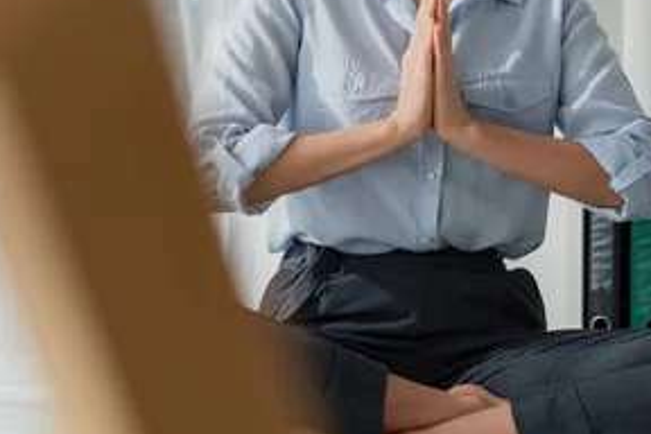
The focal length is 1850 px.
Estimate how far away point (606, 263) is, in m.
2.867
